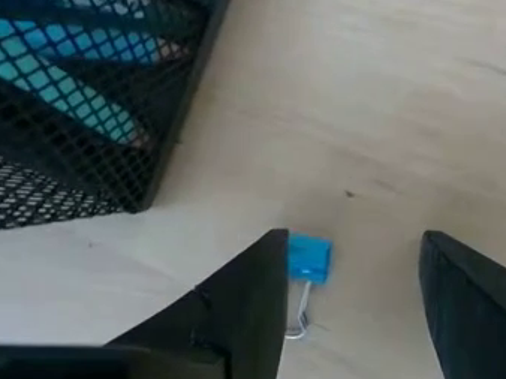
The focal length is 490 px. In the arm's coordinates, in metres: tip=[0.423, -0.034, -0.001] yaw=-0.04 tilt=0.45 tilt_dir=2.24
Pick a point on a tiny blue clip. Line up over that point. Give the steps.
Tiny blue clip: at (307, 259)
Spot straight below the gripper: (360, 248)
Error right in the picture ≈ -0.012 m
Error up in the picture ≈ -0.002 m
Picture right, in the arm's axes = (cos(yaw), sin(yaw)) = (cos(-0.04), sin(-0.04)) = (0.999, -0.040)
Picture up, in the arm's axes = (-sin(yaw), cos(yaw)) = (0.040, 0.999)
Move = error right × picture right + error up × picture up = -0.012 × (0.999, -0.040) + (-0.002) × (0.040, 0.999) = (-0.012, -0.002) m
New position = tip + move = (0.423, -0.034) + (-0.012, -0.002) = (0.411, -0.036) m
Distance to move = √((-0.012)² + (-0.002)²) = 0.012 m
Lined up before the move (within 0.02 m)? 0.012 < 0.02, so yes
